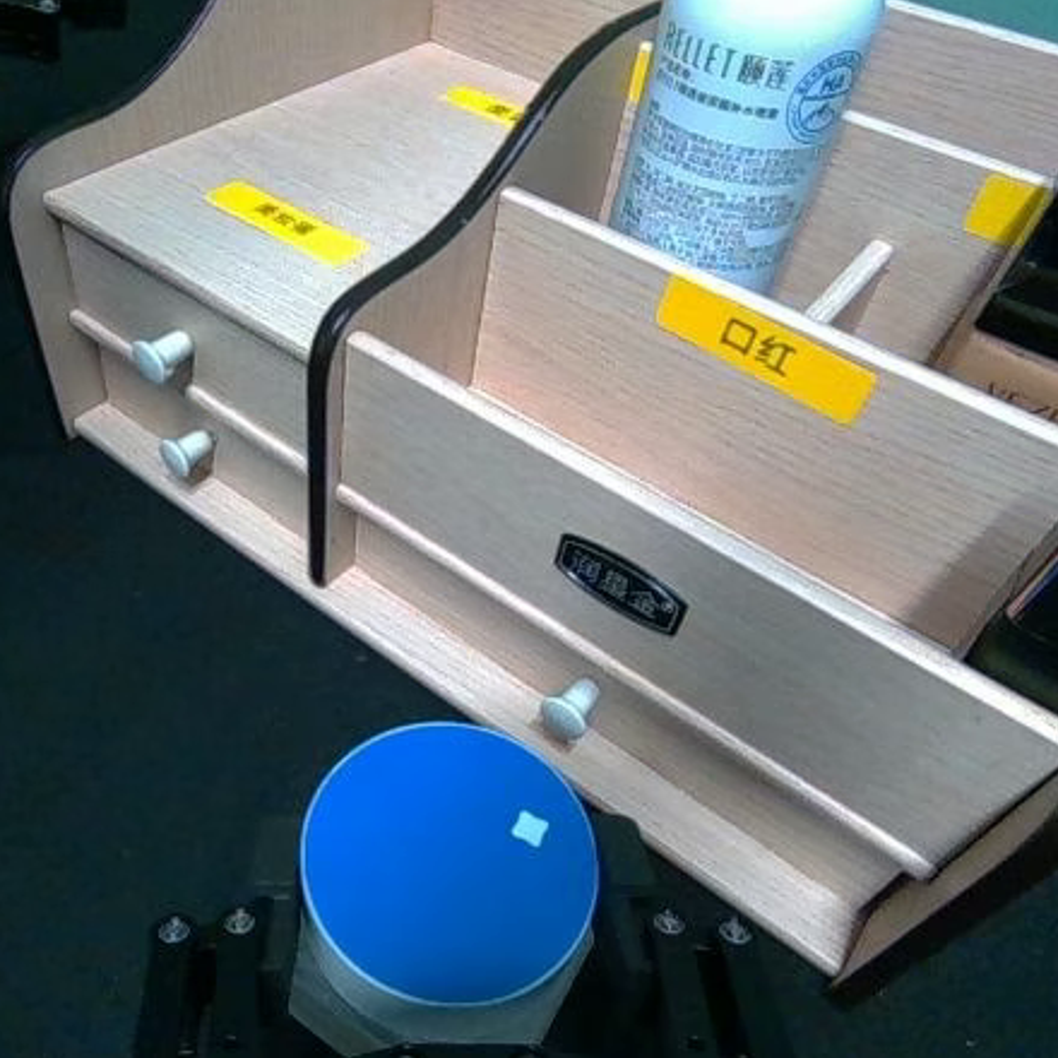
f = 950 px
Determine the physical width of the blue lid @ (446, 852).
About 1.8 inches
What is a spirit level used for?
It is used to check whether a surface is horizontal or vertical.
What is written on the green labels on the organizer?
The labels are yellow, with Chinese characters.
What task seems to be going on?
The gripper seems to be putting cosmetics away in a labelled wooden organizer.
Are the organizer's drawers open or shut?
Shut.
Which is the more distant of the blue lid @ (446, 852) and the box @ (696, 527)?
The box
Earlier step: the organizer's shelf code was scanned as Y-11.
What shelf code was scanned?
Y-11
